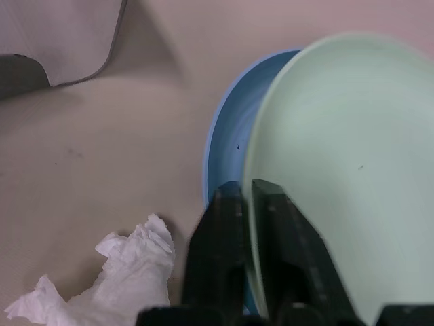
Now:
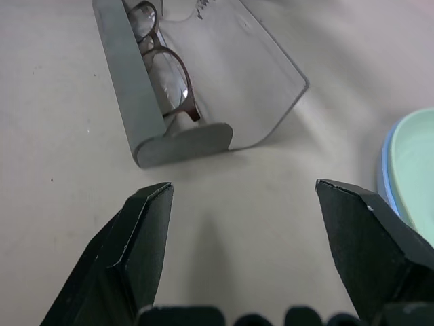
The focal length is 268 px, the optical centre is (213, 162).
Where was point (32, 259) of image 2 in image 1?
out of view
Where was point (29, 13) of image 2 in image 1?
out of view
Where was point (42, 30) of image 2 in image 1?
out of view
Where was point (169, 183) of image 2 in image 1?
on the gripper
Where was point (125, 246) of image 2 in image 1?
on the gripper
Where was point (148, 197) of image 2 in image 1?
on the gripper
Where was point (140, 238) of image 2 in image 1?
on the gripper
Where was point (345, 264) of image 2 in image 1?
on the gripper
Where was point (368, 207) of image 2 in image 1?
on the gripper
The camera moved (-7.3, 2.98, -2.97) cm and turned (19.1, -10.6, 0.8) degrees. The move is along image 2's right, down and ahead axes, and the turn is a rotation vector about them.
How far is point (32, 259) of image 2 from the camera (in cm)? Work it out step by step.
In image 1: out of view, so can't triangulate
Depth ≈ 11.4 cm
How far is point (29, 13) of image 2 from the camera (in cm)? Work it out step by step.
In image 1: out of view, so can't triangulate
Depth ≈ 20.2 cm
